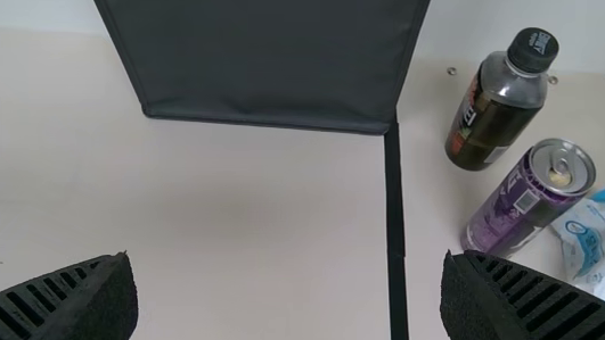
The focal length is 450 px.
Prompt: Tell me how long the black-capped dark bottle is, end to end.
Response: 163 mm.

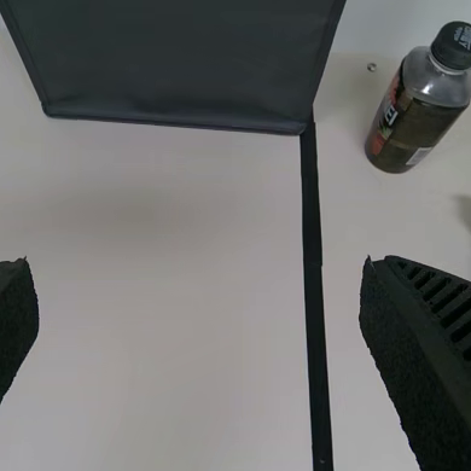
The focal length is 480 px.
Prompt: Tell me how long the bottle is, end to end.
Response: 165 mm.

